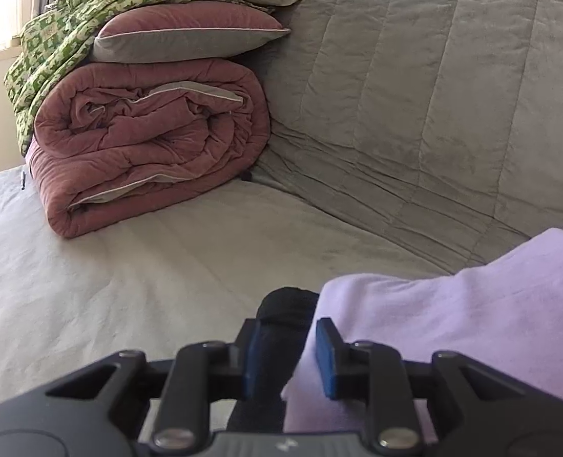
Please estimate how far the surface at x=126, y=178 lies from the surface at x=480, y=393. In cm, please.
70.7 centimetres
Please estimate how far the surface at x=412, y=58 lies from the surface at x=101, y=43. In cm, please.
52.9 centimetres
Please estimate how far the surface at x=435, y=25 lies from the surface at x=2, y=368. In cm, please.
78.7 centimetres
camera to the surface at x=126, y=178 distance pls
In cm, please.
68.1 centimetres
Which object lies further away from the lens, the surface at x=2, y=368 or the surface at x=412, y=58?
the surface at x=412, y=58
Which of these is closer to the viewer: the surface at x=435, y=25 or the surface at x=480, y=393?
the surface at x=480, y=393
